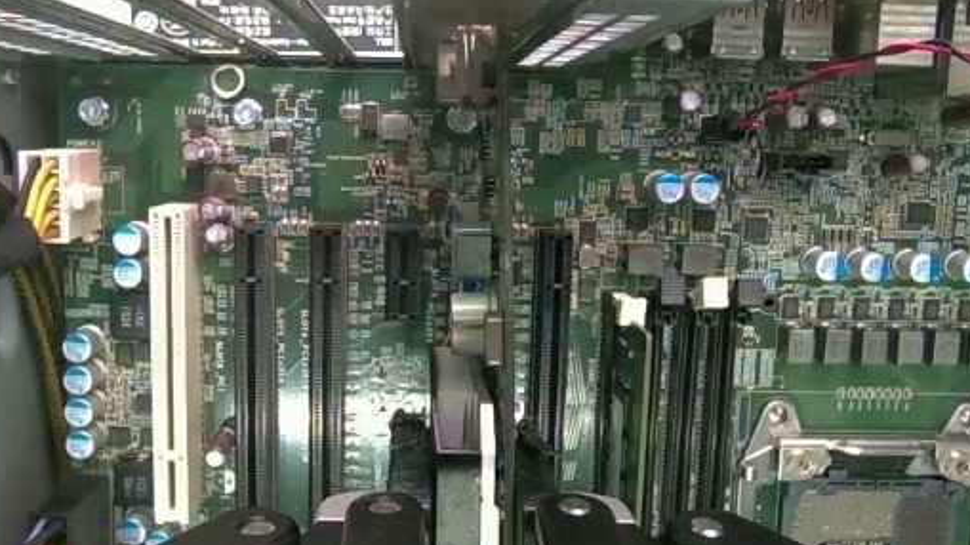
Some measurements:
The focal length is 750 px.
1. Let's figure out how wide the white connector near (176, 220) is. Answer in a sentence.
That'd be about 1.3 centimetres.
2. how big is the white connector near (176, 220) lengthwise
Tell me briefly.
8.7 centimetres, roughly.
